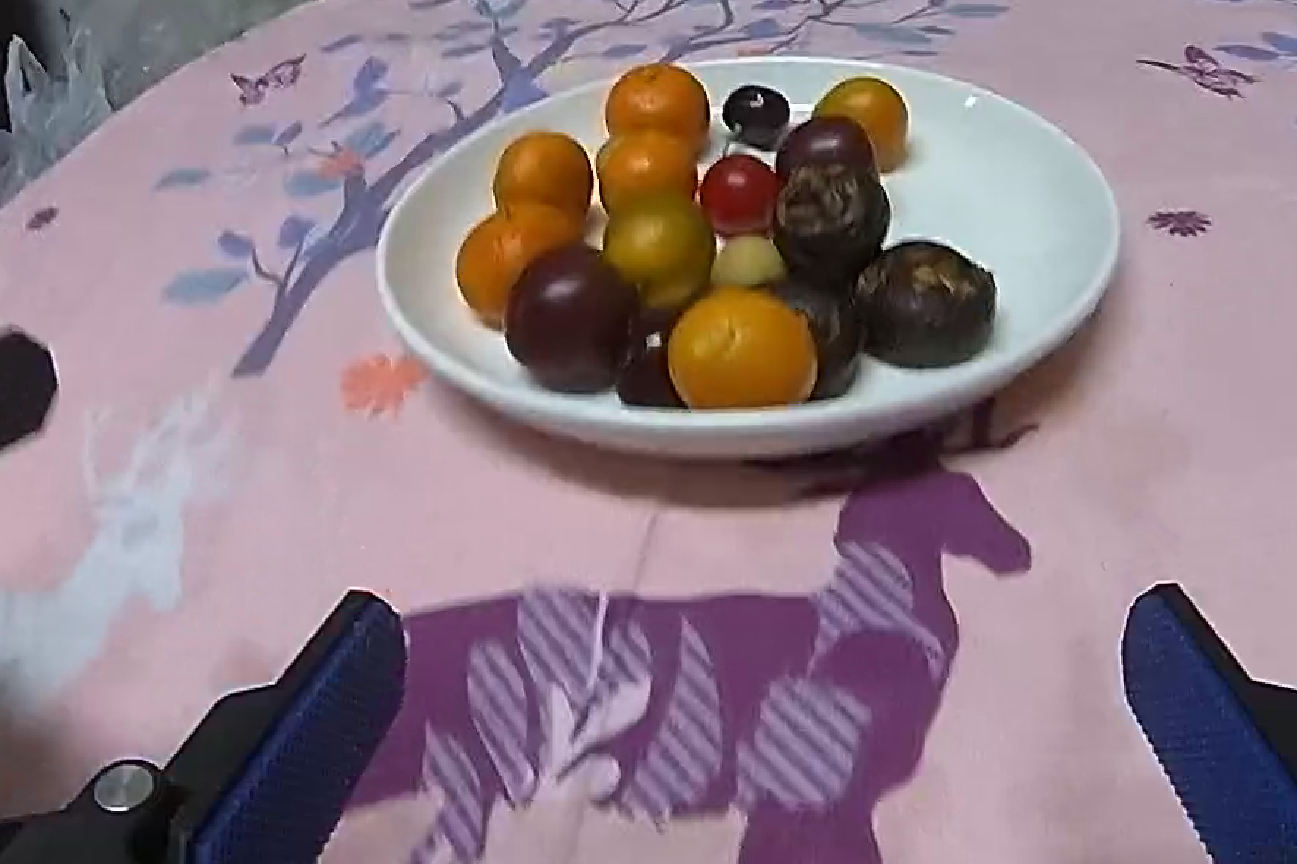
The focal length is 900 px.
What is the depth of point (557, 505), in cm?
23.5
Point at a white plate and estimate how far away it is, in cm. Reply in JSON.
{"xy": [993, 183], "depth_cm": 34.4}
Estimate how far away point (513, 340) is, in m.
0.255
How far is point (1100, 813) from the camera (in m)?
0.157
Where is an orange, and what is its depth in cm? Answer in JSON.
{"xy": [741, 347], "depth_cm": 21.0}
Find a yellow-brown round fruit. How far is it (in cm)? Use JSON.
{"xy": [659, 242], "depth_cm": 27.6}
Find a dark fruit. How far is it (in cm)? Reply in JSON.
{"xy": [927, 308], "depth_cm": 25.6}
